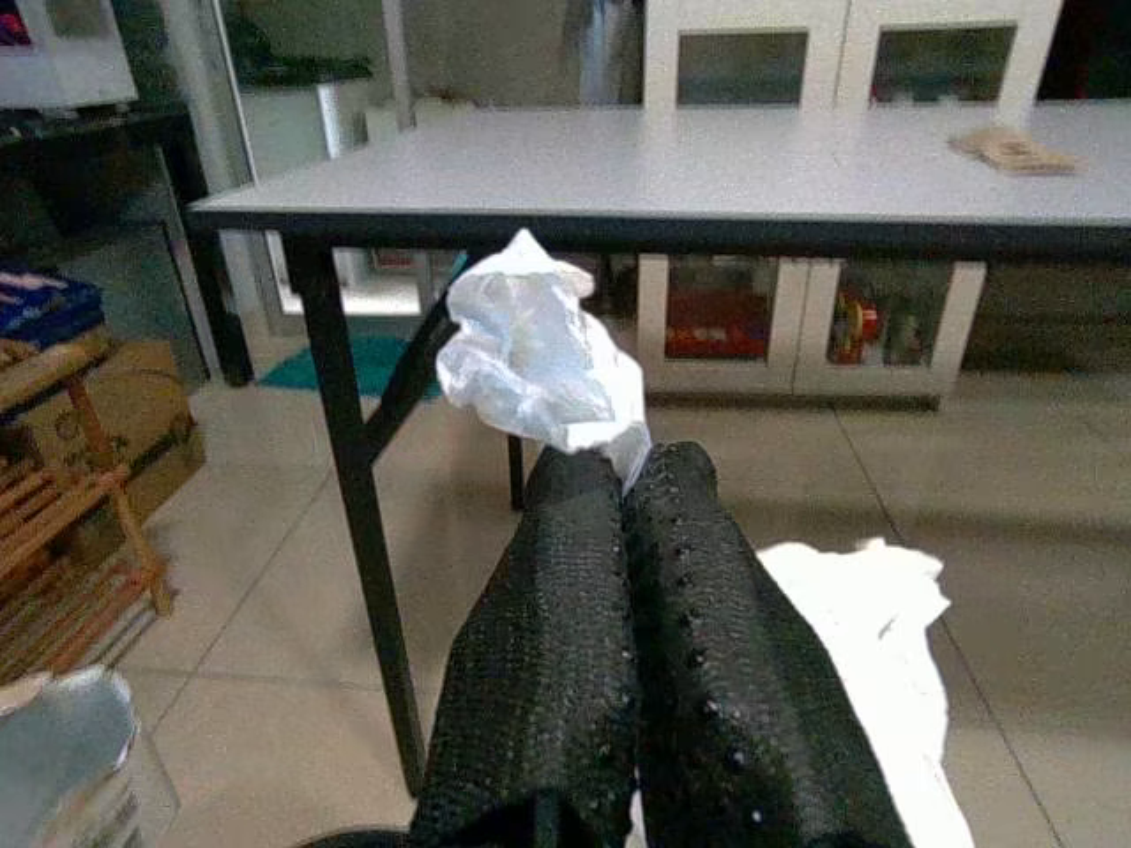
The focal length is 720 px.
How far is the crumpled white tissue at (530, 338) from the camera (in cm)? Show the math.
Actual span ≈ 3.0 cm
Edges: (448, 299), (644, 392)
Span in the image = √((644 − 448)² + (392 − 299)²) = 217 px
Distance from the camera = focal length × actual span ÷ span in the image = 720 × 3.0 ÷ 217 = 10.0 cm
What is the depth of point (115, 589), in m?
1.14
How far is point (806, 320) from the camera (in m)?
1.49
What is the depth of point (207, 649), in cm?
104.5
